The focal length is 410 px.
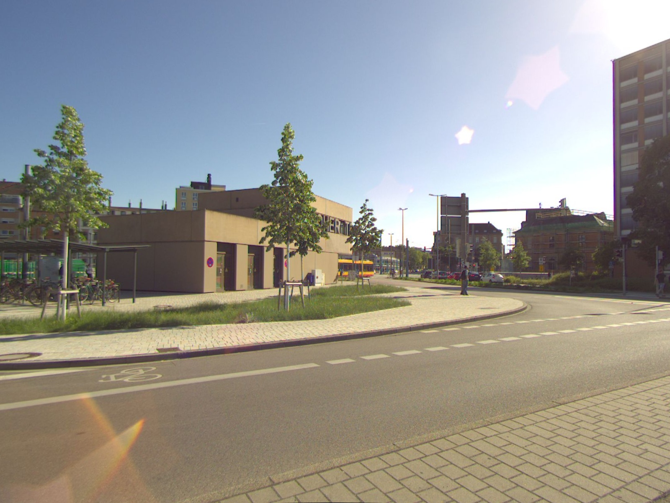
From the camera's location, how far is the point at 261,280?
28.5 metres

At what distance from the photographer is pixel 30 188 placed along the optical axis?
33.3 ft

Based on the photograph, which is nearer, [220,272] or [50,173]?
[50,173]

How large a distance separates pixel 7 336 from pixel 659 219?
5840cm

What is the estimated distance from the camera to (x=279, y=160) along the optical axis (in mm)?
13776

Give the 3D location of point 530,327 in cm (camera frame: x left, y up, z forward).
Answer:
(-462, -173, 973)

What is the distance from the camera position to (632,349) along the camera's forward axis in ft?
23.3

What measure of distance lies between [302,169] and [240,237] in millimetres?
13271

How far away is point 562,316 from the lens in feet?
40.3

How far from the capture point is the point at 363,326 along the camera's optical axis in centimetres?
964

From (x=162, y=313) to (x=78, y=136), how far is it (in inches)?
217

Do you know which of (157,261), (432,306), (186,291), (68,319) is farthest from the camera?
(157,261)

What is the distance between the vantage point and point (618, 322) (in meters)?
10.8

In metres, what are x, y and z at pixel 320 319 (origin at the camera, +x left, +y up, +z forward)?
(0.39, -1.78, 11.25)

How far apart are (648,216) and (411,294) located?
3968 cm

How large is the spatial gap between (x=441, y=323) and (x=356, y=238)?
53.2 feet

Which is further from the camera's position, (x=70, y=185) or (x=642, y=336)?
(x=70, y=185)

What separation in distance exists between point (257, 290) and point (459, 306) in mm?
12903

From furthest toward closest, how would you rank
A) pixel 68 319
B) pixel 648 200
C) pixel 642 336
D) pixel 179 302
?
pixel 648 200
pixel 179 302
pixel 68 319
pixel 642 336

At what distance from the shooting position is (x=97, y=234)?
88.1 feet

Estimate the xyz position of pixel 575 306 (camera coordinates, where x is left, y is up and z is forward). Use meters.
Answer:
(-9.22, -2.02, 15.79)

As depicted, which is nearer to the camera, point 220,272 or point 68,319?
point 68,319

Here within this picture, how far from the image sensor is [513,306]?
1499 cm
